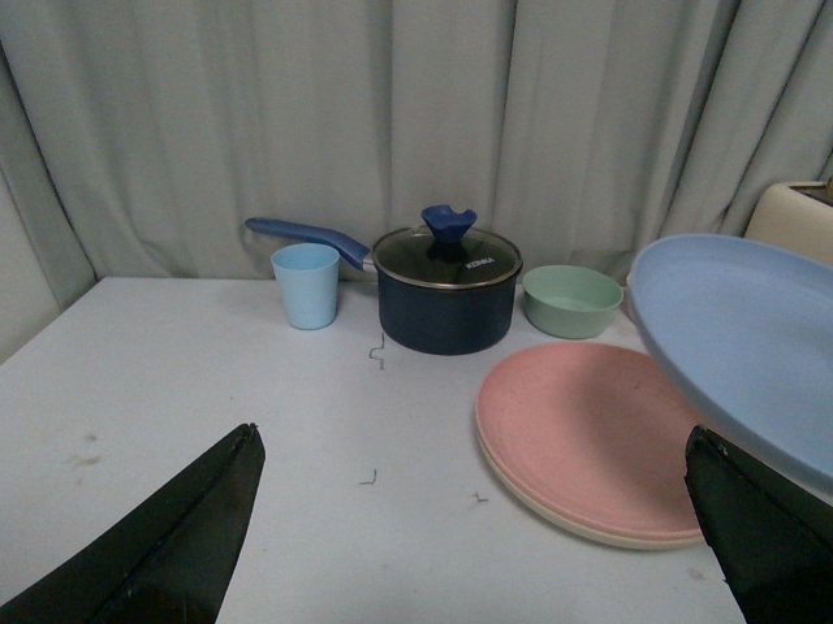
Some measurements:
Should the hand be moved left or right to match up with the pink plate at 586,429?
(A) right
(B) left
A
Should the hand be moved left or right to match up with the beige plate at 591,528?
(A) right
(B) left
A
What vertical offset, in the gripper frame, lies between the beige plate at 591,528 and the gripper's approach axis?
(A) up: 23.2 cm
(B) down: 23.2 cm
B
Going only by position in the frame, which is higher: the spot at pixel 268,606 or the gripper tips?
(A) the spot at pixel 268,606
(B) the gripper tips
B
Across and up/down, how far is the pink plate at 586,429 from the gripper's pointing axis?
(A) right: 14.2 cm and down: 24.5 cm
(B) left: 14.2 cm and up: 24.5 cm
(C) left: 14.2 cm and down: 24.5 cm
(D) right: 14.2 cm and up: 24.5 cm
A
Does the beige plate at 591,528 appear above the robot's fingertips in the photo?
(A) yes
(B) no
B
